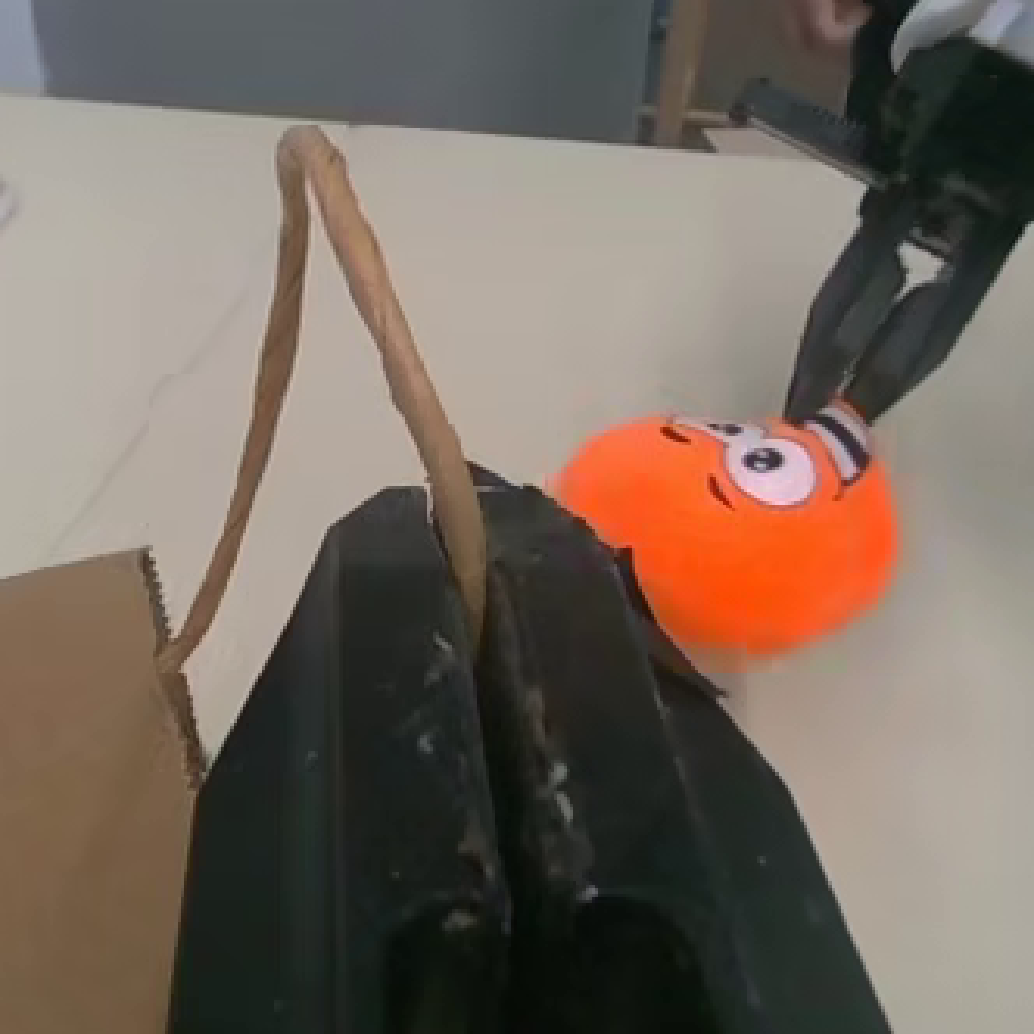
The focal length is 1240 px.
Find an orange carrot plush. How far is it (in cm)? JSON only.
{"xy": [755, 524], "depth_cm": 28.8}
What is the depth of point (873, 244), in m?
0.296
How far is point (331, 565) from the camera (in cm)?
7.4
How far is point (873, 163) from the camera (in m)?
0.302
